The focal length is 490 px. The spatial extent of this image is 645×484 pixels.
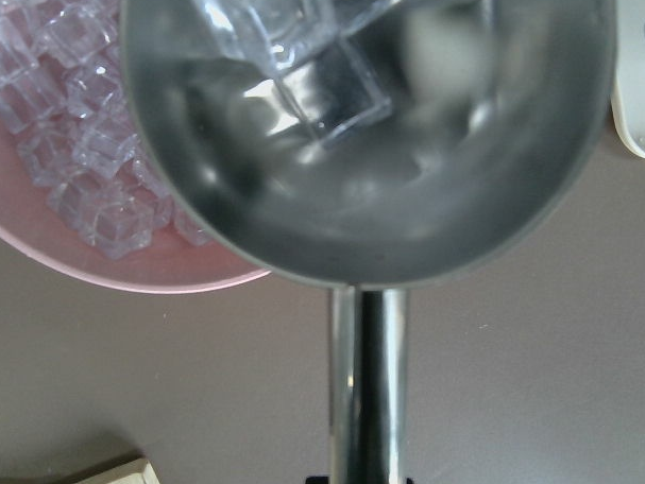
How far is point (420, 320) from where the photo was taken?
0.319 metres

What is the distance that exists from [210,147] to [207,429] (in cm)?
25.7

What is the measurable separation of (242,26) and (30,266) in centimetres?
24.1

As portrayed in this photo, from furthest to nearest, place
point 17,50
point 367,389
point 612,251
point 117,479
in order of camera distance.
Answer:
point 612,251 > point 117,479 > point 17,50 > point 367,389

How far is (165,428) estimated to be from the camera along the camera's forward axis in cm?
30.7

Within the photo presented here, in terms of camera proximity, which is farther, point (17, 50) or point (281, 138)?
point (17, 50)

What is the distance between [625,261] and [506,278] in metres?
0.085

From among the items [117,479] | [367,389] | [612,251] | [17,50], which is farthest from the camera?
[612,251]

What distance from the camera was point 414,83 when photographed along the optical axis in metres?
0.102

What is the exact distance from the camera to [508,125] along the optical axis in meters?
0.101

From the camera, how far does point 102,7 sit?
21.4 cm

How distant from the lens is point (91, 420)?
0.983 ft

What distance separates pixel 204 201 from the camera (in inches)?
3.80

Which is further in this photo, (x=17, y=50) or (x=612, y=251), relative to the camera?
(x=612, y=251)

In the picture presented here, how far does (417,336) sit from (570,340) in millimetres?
108

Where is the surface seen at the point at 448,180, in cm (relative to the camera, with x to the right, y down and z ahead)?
(2.6, -1.3, 10.1)

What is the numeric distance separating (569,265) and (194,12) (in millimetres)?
303

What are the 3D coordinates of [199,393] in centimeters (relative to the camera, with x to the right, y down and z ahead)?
(-7.7, 9.4, 30.6)

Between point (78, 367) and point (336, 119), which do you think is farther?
point (78, 367)

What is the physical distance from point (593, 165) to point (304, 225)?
0.286 meters

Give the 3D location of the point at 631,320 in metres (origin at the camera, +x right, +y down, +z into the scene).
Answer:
(0.213, 0.054, 0.340)

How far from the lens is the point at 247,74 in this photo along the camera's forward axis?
102 millimetres

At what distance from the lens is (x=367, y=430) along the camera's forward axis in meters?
0.090
